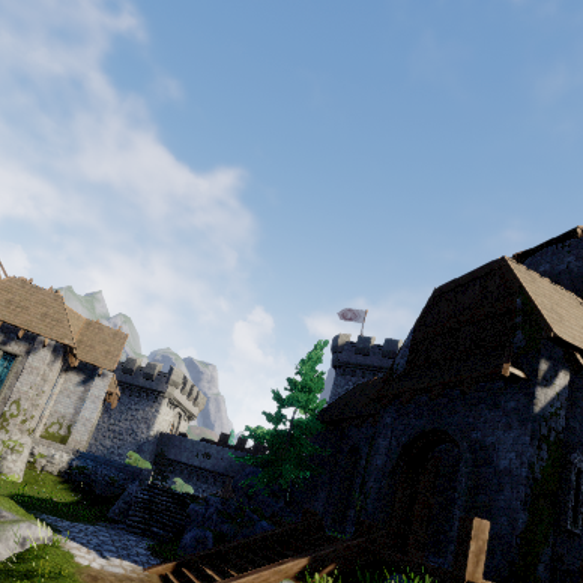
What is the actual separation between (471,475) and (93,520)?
43.8ft

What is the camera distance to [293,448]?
79.7 feet

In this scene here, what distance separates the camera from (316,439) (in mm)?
27273

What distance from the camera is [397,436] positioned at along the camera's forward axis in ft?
50.7

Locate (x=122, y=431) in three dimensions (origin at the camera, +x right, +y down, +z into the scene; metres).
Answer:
(-18.04, 15.20, 48.51)

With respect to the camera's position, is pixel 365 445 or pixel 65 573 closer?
pixel 65 573

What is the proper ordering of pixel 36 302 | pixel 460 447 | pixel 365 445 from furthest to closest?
pixel 36 302 > pixel 365 445 > pixel 460 447

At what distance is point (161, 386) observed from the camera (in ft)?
164

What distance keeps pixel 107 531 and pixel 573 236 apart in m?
18.9

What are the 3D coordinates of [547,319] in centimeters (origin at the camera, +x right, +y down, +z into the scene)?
(630, 82, 1233)

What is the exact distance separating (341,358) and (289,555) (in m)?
34.9

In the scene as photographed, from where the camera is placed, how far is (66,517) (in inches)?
632

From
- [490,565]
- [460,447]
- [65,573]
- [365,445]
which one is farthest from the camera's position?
[365,445]

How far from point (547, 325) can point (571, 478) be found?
369 centimetres

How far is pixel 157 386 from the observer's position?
5017 cm

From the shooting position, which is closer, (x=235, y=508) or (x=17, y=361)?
(x=235, y=508)

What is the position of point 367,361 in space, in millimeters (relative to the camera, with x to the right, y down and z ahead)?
(7048, 6952, 45202)

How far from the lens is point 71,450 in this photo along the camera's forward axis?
26.2m

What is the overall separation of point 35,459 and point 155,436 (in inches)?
972

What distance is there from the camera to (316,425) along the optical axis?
77.4 ft

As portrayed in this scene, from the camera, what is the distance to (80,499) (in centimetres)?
2264

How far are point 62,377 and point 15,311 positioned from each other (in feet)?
16.3

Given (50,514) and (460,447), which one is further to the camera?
(50,514)
